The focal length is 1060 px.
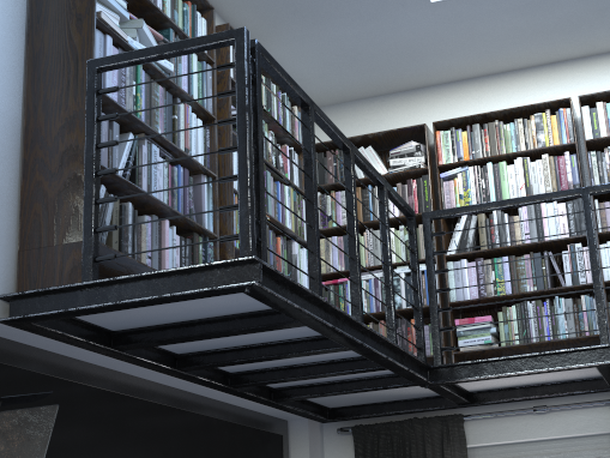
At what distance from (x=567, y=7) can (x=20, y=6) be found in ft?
10.4

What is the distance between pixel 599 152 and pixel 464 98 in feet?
3.49

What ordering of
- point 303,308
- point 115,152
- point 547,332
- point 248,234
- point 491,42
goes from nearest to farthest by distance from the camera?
1. point 248,234
2. point 303,308
3. point 115,152
4. point 547,332
5. point 491,42

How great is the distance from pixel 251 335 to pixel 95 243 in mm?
975

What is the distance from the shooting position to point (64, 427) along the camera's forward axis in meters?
4.18

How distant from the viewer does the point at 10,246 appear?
3.83 m

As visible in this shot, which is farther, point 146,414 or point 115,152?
point 146,414

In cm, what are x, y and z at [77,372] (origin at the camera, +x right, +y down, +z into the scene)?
(-90, 57, 431)

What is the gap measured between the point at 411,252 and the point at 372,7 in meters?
1.42

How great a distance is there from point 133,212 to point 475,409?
2860 millimetres

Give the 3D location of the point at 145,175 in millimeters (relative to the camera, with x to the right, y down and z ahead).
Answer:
(-626, -211, 4277)

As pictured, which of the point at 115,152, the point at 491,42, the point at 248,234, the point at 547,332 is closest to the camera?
the point at 248,234

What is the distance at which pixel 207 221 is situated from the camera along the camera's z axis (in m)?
4.75

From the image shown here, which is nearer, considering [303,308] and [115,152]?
[303,308]

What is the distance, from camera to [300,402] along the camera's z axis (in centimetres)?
607

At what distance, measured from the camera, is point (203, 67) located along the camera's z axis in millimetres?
4939

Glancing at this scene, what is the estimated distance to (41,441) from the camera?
2.27 meters

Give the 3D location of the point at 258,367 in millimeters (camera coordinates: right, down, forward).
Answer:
(-219, 660, 5105)

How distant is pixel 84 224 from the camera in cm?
370

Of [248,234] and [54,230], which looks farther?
[54,230]

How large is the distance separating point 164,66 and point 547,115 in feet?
8.82

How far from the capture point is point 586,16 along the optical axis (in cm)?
606

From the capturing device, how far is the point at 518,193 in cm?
619
